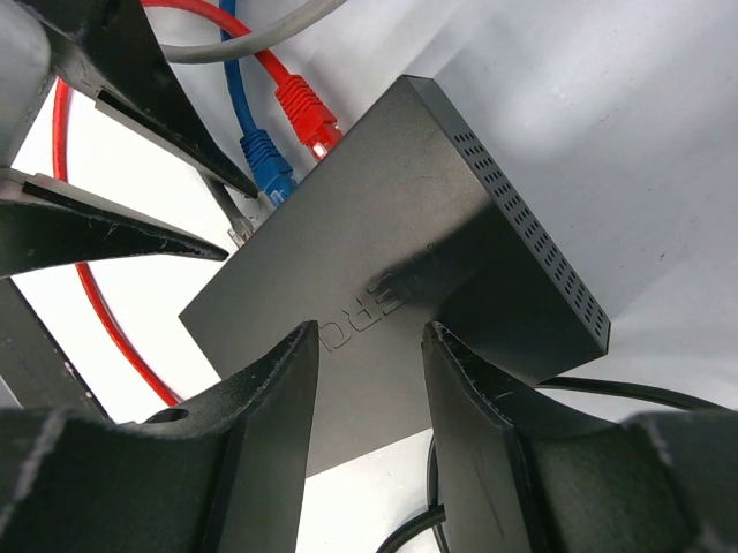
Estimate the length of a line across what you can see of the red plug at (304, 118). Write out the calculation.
Actual size ≈ 1.3 cm
Opposite edges: (294, 127), (322, 104)
Apparent size = √((322 − 294)² + (127 − 104)²) = 36 px
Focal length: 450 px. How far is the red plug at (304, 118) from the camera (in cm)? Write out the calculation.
Depth = focal length × actual size / apparent size = 450 × 1.3 / 36 = 16.2 cm
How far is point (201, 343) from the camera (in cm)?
21.5
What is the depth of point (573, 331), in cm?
12.8
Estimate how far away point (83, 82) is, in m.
0.129
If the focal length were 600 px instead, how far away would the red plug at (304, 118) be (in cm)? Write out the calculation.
Depth = focal length × actual size / apparent size = 600 × 1.3 / 36 = 21.7 cm
